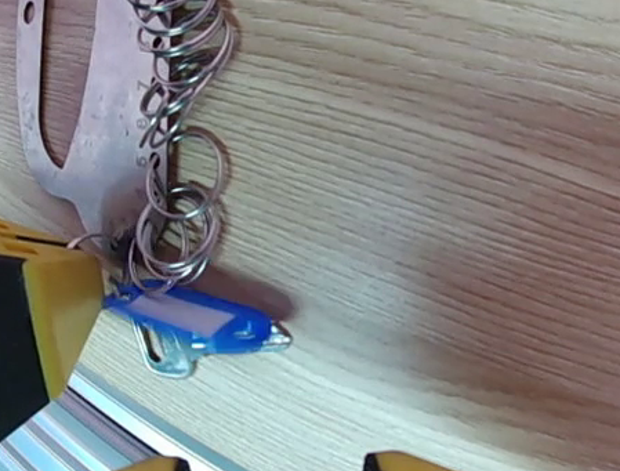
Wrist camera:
Q1. How much extra depth does the surface at (112, 290) have over the surface at (606, 312)? (in inches) Digits only.
A1. 2.3

Q2. How much extra depth does the surface at (94, 44) have over the tabletop at (555, 33)? (in inches) Digits only.
A2. 2.3

Q3. How much extra depth does the surface at (294, 345) have over the surface at (495, 82)? (in inches) Digits only.
A3. 1.3

Q4. How much extra depth does the surface at (98, 14) have over the surface at (539, 209)? (in inches) Digits only.
A4. 1.8

